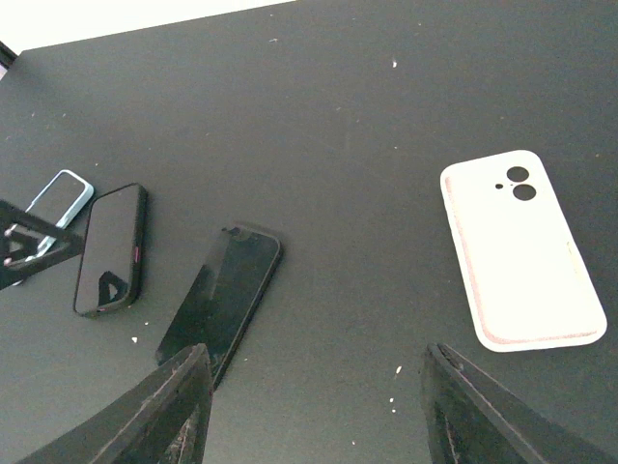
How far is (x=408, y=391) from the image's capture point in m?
0.260

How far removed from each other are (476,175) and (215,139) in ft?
0.945

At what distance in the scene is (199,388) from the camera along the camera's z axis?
85mm

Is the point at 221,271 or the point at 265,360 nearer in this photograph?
the point at 265,360

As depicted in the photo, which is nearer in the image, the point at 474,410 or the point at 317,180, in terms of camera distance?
the point at 474,410

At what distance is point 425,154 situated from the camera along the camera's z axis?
0.341 m

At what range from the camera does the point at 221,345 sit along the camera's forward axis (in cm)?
32.0

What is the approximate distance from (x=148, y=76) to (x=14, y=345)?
1.303ft

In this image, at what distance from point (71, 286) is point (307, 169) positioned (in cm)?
29.3

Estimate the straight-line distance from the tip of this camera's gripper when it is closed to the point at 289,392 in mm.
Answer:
212

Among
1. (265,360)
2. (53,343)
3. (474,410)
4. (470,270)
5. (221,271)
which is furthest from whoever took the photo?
(53,343)

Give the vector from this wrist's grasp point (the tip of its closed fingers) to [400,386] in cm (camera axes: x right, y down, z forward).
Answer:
(6.4, 7.4, 16.8)

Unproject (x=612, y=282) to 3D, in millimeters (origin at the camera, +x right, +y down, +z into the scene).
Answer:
(204, 33, 248)

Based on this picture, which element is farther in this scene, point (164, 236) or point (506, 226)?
point (164, 236)

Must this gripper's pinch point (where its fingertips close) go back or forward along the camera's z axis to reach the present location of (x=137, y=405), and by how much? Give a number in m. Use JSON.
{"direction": "back", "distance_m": 0.033}

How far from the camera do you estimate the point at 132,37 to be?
25.07 inches

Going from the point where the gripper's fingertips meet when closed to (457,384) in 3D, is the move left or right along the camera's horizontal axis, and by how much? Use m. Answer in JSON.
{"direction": "right", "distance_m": 0.027}

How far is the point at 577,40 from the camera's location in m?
0.339

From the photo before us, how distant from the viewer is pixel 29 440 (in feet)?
1.139

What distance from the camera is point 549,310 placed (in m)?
0.252

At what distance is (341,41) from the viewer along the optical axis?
17.67 inches

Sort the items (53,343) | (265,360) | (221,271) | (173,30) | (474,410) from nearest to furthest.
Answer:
(474,410)
(265,360)
(221,271)
(53,343)
(173,30)

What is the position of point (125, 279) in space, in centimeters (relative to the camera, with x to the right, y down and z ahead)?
(-18.3, 4.7, 38.2)

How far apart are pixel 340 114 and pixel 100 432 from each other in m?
0.381

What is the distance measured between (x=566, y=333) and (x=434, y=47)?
0.302 metres

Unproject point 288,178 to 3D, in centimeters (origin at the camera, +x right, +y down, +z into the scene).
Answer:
(-1.7, -5.5, 38.2)

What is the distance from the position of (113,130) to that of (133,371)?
0.350 meters
